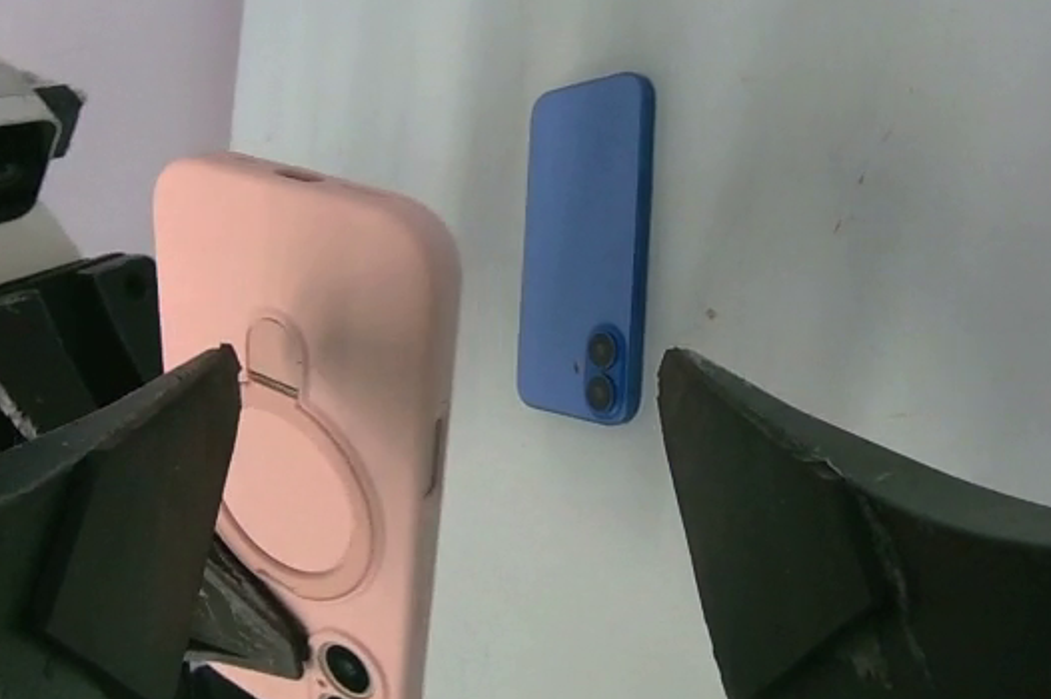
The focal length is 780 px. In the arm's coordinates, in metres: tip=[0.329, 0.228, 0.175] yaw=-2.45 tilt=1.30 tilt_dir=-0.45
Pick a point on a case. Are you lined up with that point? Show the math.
Case: pixel (306, 388)
Where the gripper would land, going straight down: (448, 363)
Offset right in the picture ~ -0.031 m
Offset up in the picture ~ -0.004 m
Picture right, in the arm's axes = (cos(yaw), sin(yaw)) = (cos(-2.45), sin(-2.45)) = (-0.770, -0.638)
Picture up, in the arm's axes = (-sin(yaw), cos(yaw)) = (0.638, -0.770)
Move = offset right * picture right + offset up * picture up = -0.031 * (-0.770, -0.638) + (-0.004) * (0.638, -0.770) = (0.021, 0.023) m
New position = tip + move = (0.329, 0.228) + (0.021, 0.023) = (0.350, 0.251) m
Distance to move = sqrt(0.021**2 + 0.023**2) = 0.031 m
Lined up (within 0.02 m)? 0.031 >= 0.02, so no
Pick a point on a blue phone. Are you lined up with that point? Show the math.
Blue phone: pixel (592, 250)
Where the gripper would land, going straight down: (448, 363)
Offset right in the picture ~ -0.116 m, ignoring height (the point only appears right of the landing spot because of the viewpoint)
Offset up in the picture ~ 0.059 m
Picture right, in the arm's axes = (cos(yaw), sin(yaw)) = (cos(-2.45), sin(-2.45)) = (-0.770, -0.638)
Picture up, in the arm's axes = (-sin(yaw), cos(yaw)) = (0.638, -0.770)
Move = offset right * picture right + offset up * picture up = -0.116 * (-0.770, -0.638) + 0.059 * (0.638, -0.770) = (0.127, 0.029) m
New position = tip + move = (0.329, 0.228) + (0.127, 0.029) = (0.456, 0.257) m
Distance to move = sqrt(0.127**2 + 0.029**2) = 0.130 m
Lined up (within 0.02 m)? 0.130 >= 0.02, so no
